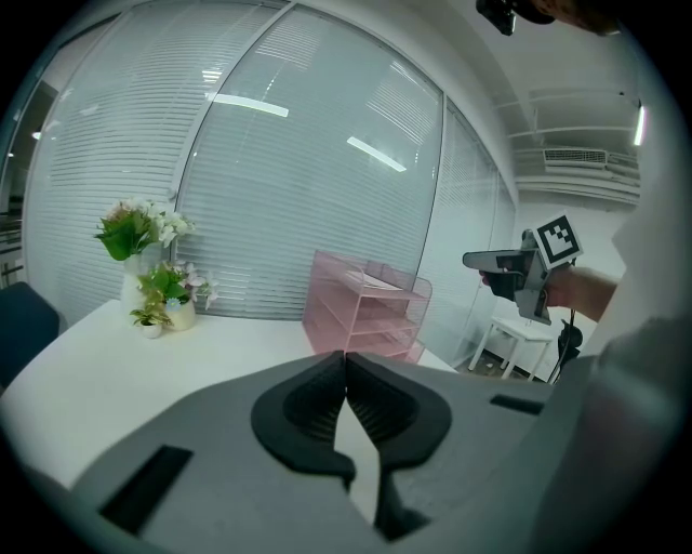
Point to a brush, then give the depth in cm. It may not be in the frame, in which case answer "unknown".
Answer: unknown
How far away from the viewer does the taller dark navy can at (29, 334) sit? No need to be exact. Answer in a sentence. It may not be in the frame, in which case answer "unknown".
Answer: unknown
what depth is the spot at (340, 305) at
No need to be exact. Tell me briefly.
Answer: Roughly 38 centimetres from the viewpoint.
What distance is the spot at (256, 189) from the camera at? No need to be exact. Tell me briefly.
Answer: 47 centimetres from the camera.
